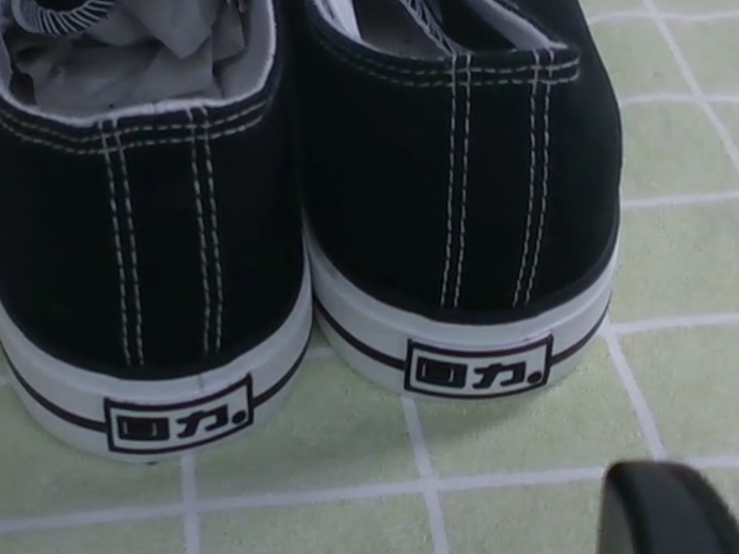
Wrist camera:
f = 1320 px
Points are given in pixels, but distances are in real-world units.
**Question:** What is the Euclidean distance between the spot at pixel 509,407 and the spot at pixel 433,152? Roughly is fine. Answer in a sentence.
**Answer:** The vector from the spot at pixel 509,407 to the spot at pixel 433,152 has a length of 0.07 metres.

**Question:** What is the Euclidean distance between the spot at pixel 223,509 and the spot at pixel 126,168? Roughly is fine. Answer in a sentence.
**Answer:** The vector from the spot at pixel 223,509 to the spot at pixel 126,168 has a length of 0.08 metres.

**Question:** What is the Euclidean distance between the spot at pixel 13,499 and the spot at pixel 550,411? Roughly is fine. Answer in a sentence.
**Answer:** The vector from the spot at pixel 13,499 to the spot at pixel 550,411 has a length of 0.12 metres.

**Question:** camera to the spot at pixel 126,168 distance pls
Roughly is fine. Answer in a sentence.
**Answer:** The spot at pixel 126,168 is at a depth of 0.23 metres.

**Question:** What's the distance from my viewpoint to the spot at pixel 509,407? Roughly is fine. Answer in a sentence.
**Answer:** In camera coordinates, the spot at pixel 509,407 has a depth of 0.30 metres.

